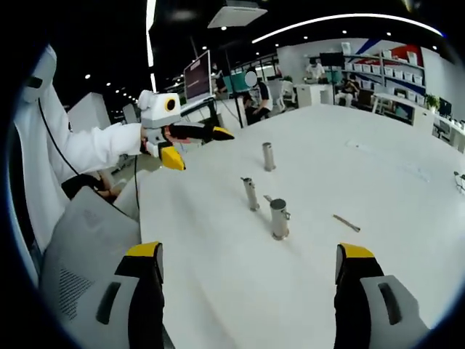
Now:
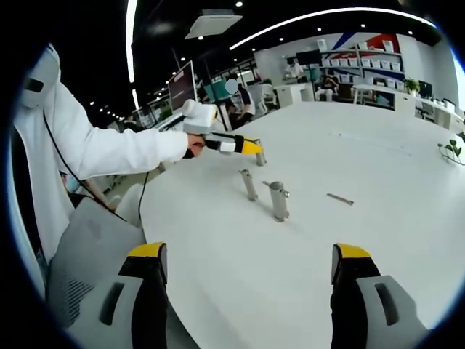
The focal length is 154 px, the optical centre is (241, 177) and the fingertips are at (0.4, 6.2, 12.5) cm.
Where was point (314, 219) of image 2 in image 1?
[314, 242]
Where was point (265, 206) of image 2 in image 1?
[265, 219]
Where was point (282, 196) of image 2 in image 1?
[283, 217]
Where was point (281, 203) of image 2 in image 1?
[281, 221]
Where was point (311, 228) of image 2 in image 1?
[309, 253]
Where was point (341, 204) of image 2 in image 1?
[347, 229]
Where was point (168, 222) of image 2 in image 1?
[165, 221]
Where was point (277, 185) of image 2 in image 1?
[279, 204]
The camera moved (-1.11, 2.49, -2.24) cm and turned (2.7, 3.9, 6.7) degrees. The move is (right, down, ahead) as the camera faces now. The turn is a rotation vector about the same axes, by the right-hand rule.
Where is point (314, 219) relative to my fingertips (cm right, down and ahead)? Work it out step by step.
Same point in image 1: (314, 242)
Lens distortion: too large to triangulate
Estimated depth ≈ 21.0 cm
Right of the camera ≈ 11.0 cm
Down from the camera ≈ 6.3 cm
Offset = (right, down, depth) - fingertips = (11.0, 6.3, 21.0) - (0.4, 6.2, 12.5) = (10.6, 0.1, 8.5) cm
Between the fingers? no
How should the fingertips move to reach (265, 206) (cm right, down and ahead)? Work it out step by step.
Same point in image 1: (265, 219)
Lens distortion: small
Corrected for the turn = (265, 219) rotated by (-2.7, -3.9, -6.7) degrees = (260, 224)
Shift in y = 224 - 206 = 18 px
Pixels from centre = 224 - 177 = 47 px
Depth = (focal length × move down - pixels from centre × move ahead) / shift = (154 × 2.49 - 47 × (-2.24)) / 18 = (383.46 - (-105.28)) / 18 = 488.74 / 18 = 27.2 cm
Right of the camera = (x - centre x) × depth / focal length = (265 - 241) × 27.2 / 154 = 4.2 cm
Down from the camera = (y - centre y) × depth / focal length = (206 - 177) × 27.2 / 154 = 5.1 cm
Offset = (right, down, depth) - fingertips = (4.2, 5.1, 27.2) - (0.4, 6.2, 12.5) = (3.8, -1.1, 14.7) cm
Between the fingers? no
